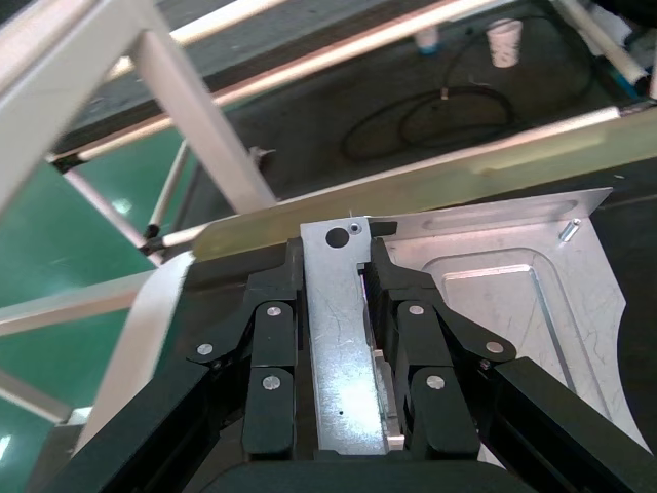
- How far apart are the flange near (342, 329) and the spot at (597, 340) in real space, point to point?
- Roughly 13.3 cm.
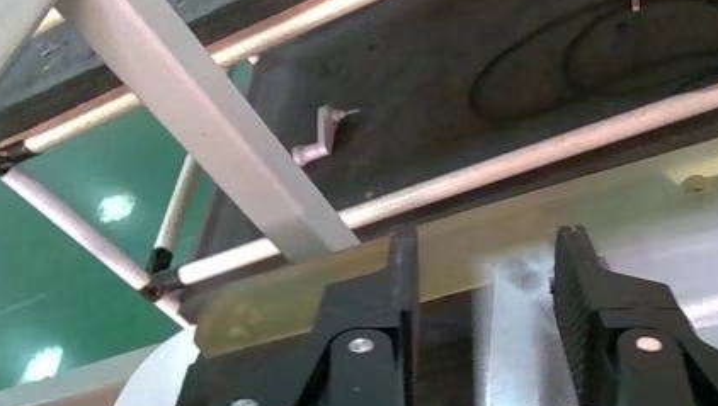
- How far apart are the spot at (547, 77) and the spot at (170, 248) in real space, point to point?
- Roughly 62.6 cm.
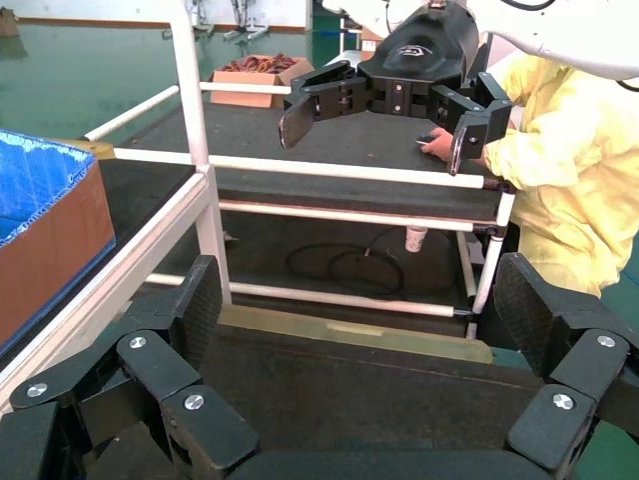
- How far apart are the spot at (450, 272) and the spot at (461, 195) in real space, point to point?
- Roughly 43.6 cm.
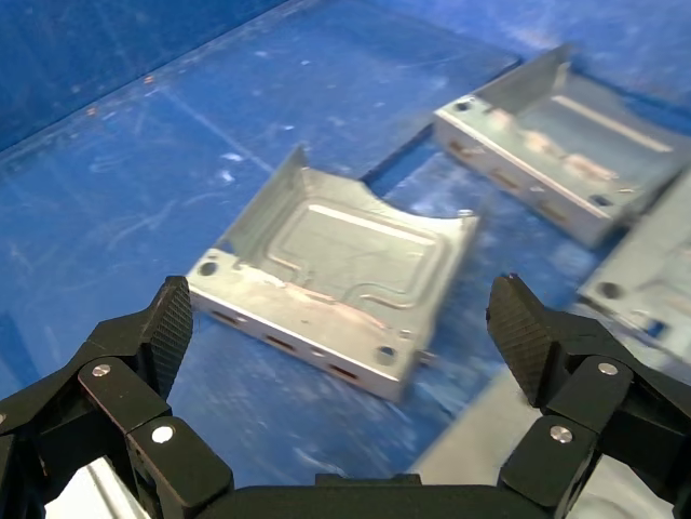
- How far apart are the spot at (492, 108) and the accessories near (333, 293) in real space, point to point?
- Roughly 13.8 cm.
